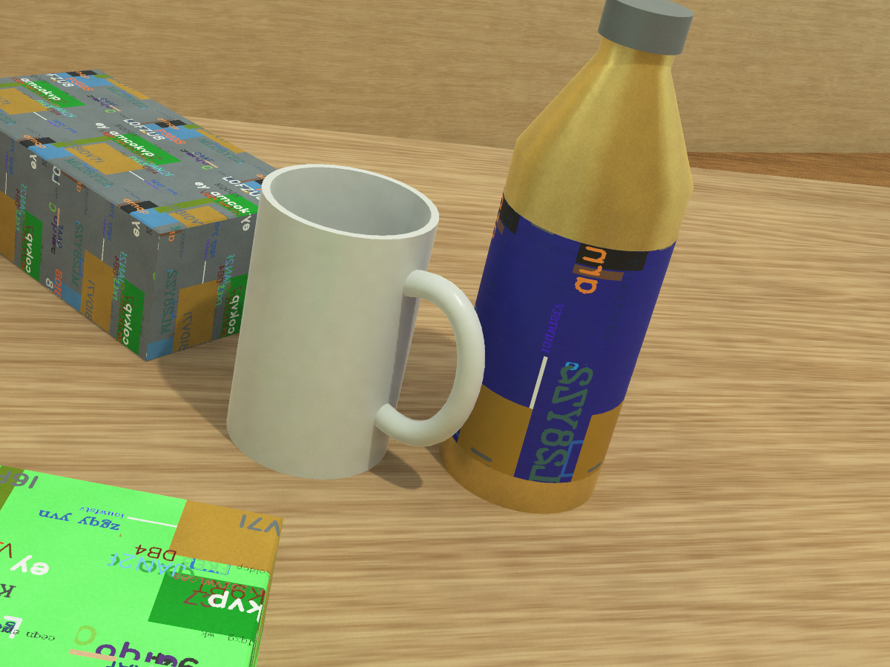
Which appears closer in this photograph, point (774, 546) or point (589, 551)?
point (589, 551)

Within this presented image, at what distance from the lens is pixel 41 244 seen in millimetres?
534

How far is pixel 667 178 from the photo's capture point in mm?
411

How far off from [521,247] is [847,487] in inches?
8.35

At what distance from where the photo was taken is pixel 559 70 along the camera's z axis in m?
3.397

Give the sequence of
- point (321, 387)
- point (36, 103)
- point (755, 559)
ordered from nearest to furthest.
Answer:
point (321, 387) → point (755, 559) → point (36, 103)

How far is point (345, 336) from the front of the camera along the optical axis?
42.8cm

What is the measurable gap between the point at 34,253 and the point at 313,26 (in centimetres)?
252.0

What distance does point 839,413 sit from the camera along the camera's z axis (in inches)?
23.48

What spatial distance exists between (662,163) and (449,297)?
0.284 feet

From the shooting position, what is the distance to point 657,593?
43.9 cm

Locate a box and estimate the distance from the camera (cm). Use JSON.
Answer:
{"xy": [126, 209], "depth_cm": 48.8}

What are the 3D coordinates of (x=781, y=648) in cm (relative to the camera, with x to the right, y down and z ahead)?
(12.0, 11.2, 42.6)

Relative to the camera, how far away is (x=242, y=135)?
76.2 centimetres

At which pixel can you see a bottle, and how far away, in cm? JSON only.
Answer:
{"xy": [577, 267], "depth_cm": 41.8}

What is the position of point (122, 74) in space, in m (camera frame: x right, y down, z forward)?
(-0.745, -0.599, 2.772)

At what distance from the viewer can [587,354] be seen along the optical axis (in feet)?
1.424

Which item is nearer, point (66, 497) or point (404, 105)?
point (66, 497)

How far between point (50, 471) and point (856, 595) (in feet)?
1.006
